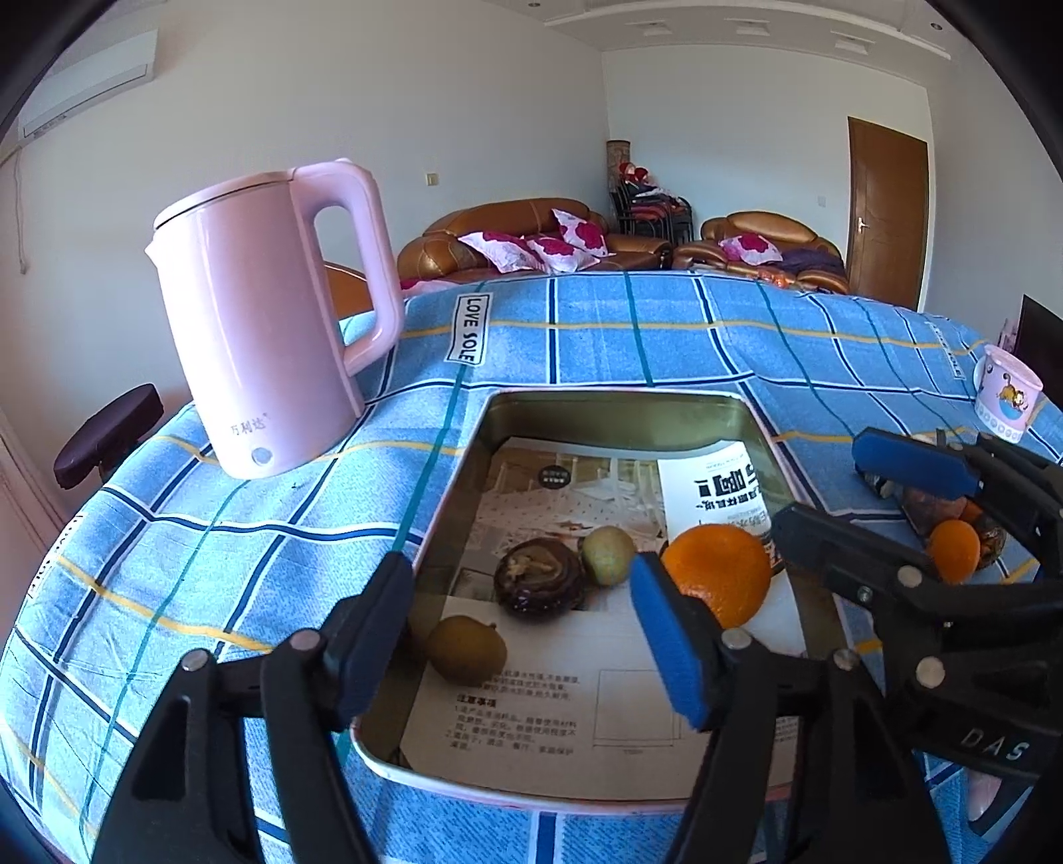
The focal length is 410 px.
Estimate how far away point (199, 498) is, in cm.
23.7
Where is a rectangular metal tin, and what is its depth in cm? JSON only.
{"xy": [618, 399], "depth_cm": 22.2}
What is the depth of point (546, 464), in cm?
23.9
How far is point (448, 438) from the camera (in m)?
0.27
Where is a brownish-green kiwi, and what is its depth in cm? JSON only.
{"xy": [464, 648], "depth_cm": 13.3}
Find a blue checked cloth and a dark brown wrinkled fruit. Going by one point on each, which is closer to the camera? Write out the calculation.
Blue checked cloth: pixel (232, 565), depth ≈ 18.5 cm
Dark brown wrinkled fruit: pixel (539, 574), depth ≈ 15.3 cm
Depths: 15.3 < 18.5
Closer: dark brown wrinkled fruit
